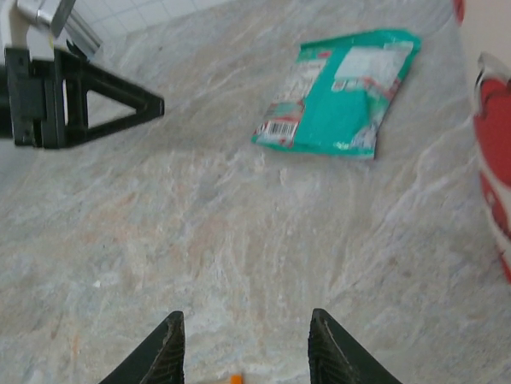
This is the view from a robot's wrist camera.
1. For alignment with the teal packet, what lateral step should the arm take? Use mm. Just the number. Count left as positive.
-79
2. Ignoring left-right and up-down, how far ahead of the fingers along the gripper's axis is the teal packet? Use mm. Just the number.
258
